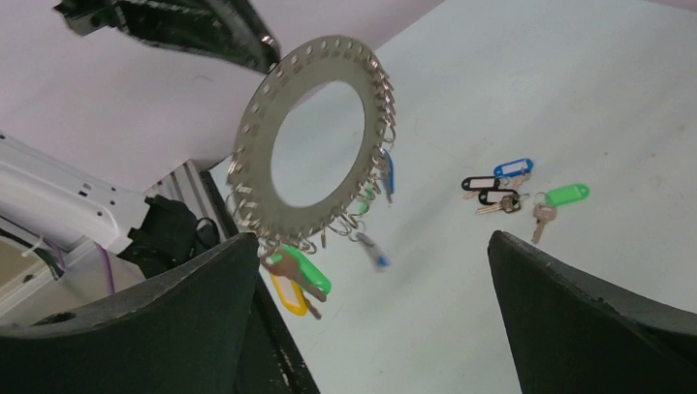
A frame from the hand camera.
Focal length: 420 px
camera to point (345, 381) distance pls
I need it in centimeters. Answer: Depth: 44.6 centimeters.
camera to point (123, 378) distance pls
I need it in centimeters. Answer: Depth: 7.2 centimeters.
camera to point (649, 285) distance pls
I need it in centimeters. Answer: Depth: 37.7 centimeters.
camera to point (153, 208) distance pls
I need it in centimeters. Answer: Depth: 51.4 centimeters.
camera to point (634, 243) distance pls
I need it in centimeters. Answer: Depth: 40.4 centimeters.
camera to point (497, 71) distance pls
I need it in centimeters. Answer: Depth: 63.9 centimeters.
